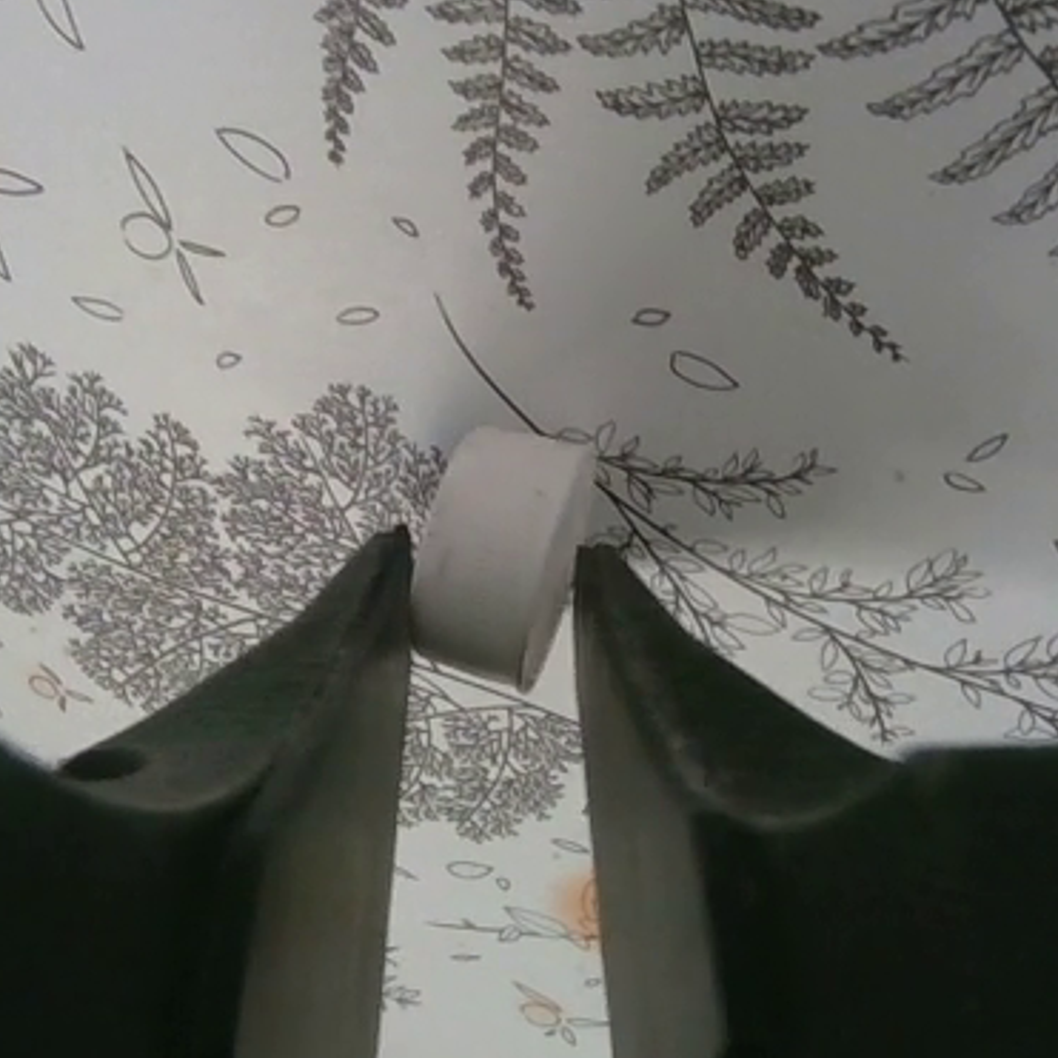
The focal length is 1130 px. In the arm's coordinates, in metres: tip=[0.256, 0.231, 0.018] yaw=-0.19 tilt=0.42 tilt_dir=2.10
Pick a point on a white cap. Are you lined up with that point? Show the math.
White cap: at (506, 554)
Going straight down, the gripper lands at: (491, 561)
Offset right in the picture: about 0.006 m
Offset up in the picture: about 0.011 m
Picture right, in the arm's axes = (cos(yaw), sin(yaw)) = (cos(-0.19), sin(-0.19)) = (0.982, -0.189)
Picture up, in the arm's axes = (-sin(yaw), cos(yaw)) = (0.189, 0.982)
Move = offset right * picture right + offset up * picture up = 0.006 * (0.982, -0.189) + 0.011 * (0.189, 0.982) = (0.008, 0.010) m
Goal = tip + move = (0.256, 0.231) + (0.008, 0.010) = (0.264, 0.241) m
Distance to move = sqrt(0.008^2 + 0.010^2) = 0.013 m
Lined up (within 0.02 m)? 0.013 < 0.02, so yes
